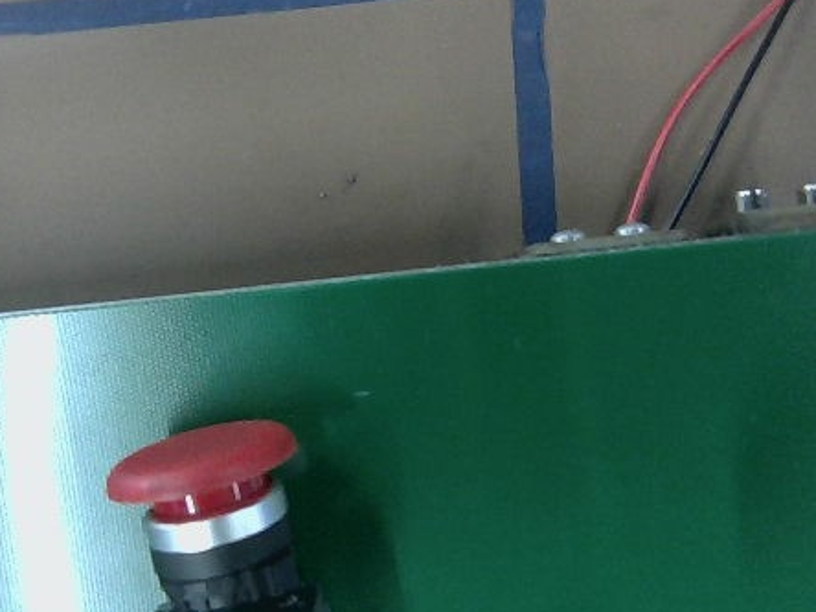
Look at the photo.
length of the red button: 3.9 centimeters
